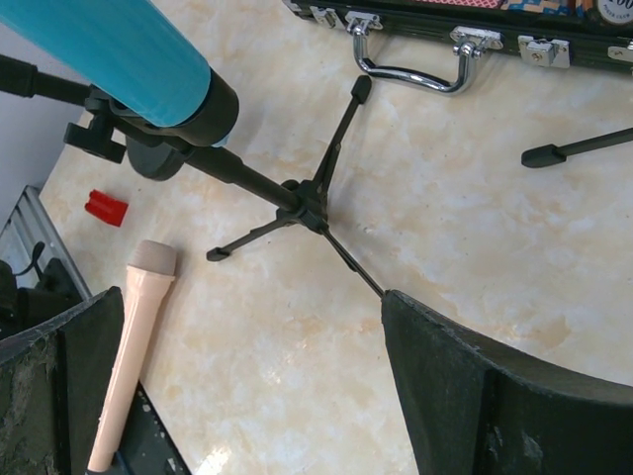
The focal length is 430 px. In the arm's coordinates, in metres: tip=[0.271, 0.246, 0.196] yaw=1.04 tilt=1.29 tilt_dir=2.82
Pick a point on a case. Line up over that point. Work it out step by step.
Case: at (555, 42)
Spot straight below the gripper: (418, 347)
Error right in the picture ≈ 0.114 m
Error up in the picture ≈ 0.159 m
Picture right, in the arm's axes = (cos(yaw), sin(yaw)) = (cos(1.04), sin(1.04)) = (0.506, 0.862)
Picture up, in the arm's axes = (-sin(yaw), cos(yaw)) = (-0.862, 0.506)
Move = error right × picture right + error up × picture up = 0.114 × (0.506, 0.862) + 0.159 × (-0.862, 0.506) = (-0.079, 0.179) m
Goal = tip + move = (0.271, 0.246) + (-0.079, 0.179) = (0.192, 0.425) m
Distance to move = √((-0.079)² + 0.179²) = 0.196 m
Lined up before moving (within 0.02 m)? 0.196 ≥ 0.02, so no
